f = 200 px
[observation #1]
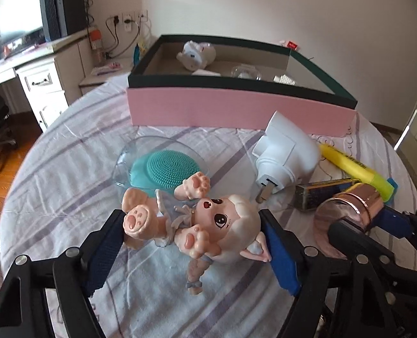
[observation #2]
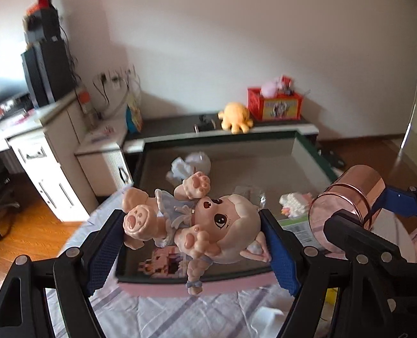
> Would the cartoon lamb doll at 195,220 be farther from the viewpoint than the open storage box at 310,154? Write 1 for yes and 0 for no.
0
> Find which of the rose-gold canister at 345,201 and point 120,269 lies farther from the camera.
point 120,269
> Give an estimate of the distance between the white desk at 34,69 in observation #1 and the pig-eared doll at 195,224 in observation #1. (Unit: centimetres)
110.2 centimetres
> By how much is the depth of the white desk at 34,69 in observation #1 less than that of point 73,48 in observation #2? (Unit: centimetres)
26.5 centimetres
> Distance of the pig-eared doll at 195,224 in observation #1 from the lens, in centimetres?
9.1 centimetres
